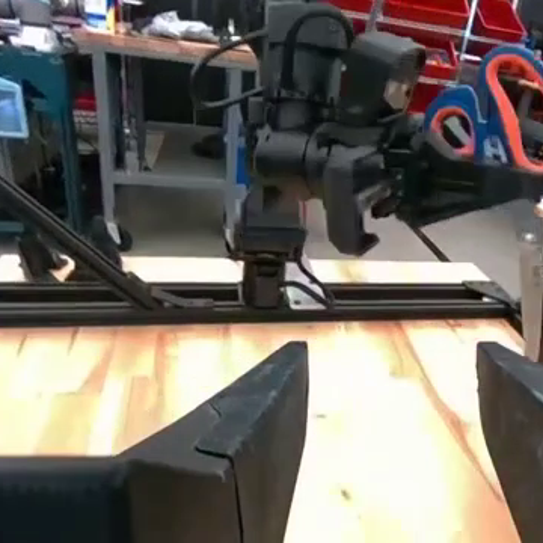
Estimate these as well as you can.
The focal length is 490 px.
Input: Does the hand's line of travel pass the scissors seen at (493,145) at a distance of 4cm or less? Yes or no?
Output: No
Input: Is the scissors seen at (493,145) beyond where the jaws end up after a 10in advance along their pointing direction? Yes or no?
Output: No
